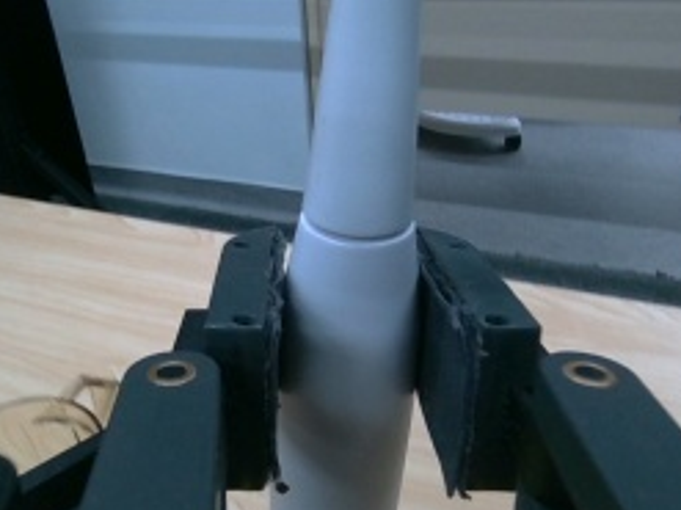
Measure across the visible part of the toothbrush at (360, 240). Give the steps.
Real size ~ 1.7 cm
Opposite edges: (295, 236), (414, 244)
Size in the image = sqrt((414 - 295)**2 + (244 - 236)**2) = 119 px
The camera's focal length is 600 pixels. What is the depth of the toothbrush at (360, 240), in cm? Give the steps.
Distance from the camera = focal length * real size / size in the image = 600 * 1.7 / 119 = 8.6 cm
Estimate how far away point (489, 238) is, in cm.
149.0
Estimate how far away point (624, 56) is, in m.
1.189
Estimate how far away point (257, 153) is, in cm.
158.6
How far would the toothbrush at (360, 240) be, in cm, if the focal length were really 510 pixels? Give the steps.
Distance from the camera = focal length * real size / size in the image = 510 * 1.7 / 119 = 7.3 cm
